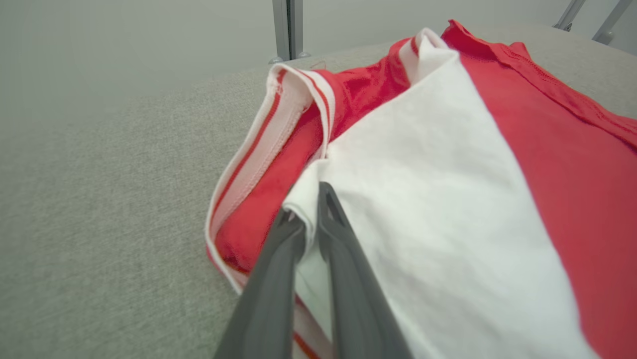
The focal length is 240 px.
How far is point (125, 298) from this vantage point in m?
0.101

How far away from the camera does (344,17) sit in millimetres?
540

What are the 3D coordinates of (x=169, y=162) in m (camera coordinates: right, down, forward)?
(-0.096, -0.007, 0.156)

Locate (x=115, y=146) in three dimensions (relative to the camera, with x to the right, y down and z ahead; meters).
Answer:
(-0.145, -0.019, 0.170)

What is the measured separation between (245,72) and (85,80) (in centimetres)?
38.8

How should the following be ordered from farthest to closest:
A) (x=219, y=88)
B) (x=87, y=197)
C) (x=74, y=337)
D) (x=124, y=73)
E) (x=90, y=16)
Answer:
(x=124, y=73) > (x=90, y=16) > (x=219, y=88) > (x=87, y=197) > (x=74, y=337)

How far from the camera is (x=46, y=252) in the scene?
115mm

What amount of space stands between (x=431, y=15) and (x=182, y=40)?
23.41 inches

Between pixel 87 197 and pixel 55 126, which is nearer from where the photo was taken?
pixel 87 197

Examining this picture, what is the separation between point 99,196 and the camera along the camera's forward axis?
13.8 cm

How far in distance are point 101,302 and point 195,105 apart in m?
0.159

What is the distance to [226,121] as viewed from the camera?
0.611 feet

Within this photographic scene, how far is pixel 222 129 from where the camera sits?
0.178m

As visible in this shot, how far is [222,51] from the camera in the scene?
1.601ft

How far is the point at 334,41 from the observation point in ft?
1.868

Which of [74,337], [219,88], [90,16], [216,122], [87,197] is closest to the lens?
[74,337]

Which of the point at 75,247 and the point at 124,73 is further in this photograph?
the point at 124,73

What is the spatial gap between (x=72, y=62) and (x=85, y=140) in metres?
0.371

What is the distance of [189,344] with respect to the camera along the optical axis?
9.1 cm

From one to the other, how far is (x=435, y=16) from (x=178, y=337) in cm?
79.9

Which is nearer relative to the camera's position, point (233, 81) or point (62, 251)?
point (62, 251)

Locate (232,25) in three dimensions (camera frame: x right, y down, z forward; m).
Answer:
(-0.164, -0.284, 0.462)

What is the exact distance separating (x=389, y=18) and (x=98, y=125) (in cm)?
62.1
